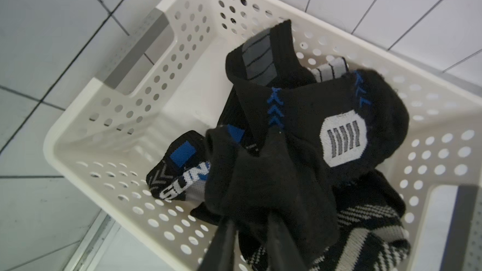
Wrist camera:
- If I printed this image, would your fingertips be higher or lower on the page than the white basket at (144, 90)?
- lower
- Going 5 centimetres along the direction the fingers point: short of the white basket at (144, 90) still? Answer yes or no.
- yes
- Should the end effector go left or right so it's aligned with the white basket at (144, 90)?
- left
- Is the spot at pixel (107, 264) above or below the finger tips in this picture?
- below
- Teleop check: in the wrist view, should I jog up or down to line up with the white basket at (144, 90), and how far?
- up by 2.2 centimetres
